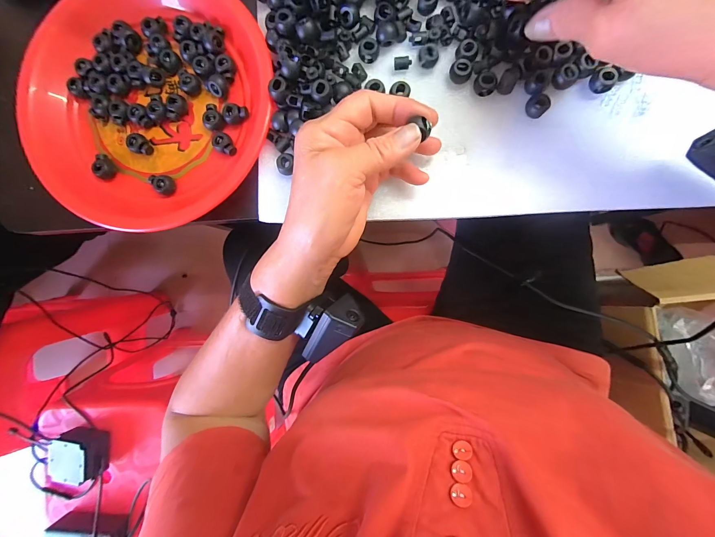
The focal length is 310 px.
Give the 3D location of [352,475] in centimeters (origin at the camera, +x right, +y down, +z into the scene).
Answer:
(-0.3, 13.9, 20.7)

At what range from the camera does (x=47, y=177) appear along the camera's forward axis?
0.902 feet

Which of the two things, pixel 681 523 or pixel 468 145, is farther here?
pixel 468 145

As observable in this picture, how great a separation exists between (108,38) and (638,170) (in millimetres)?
477

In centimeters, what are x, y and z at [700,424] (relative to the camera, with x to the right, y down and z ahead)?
(60.1, 27.4, 53.9)

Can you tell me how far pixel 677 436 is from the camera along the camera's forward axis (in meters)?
0.405

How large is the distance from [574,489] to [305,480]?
16.3 centimetres

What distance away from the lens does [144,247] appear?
1104 millimetres

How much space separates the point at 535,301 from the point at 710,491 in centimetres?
24.6

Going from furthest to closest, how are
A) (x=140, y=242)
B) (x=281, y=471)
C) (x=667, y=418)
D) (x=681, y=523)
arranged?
(x=140, y=242) → (x=667, y=418) → (x=281, y=471) → (x=681, y=523)

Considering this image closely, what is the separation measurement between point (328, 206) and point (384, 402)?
156 mm

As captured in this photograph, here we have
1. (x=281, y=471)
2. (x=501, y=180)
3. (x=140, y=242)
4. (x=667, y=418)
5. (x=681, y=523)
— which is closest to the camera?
(x=681, y=523)

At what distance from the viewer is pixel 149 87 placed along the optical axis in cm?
28.4

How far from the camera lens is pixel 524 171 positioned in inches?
10.10

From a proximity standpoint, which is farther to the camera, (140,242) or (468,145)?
(140,242)

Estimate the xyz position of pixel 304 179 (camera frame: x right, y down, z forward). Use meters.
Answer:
(-0.034, -0.058, 0.199)

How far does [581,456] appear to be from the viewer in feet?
0.606

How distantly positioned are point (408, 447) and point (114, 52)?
0.420 m

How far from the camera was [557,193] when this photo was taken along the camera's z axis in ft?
0.838

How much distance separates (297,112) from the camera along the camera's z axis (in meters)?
0.253

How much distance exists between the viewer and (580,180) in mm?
252

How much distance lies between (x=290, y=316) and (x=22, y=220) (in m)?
0.354
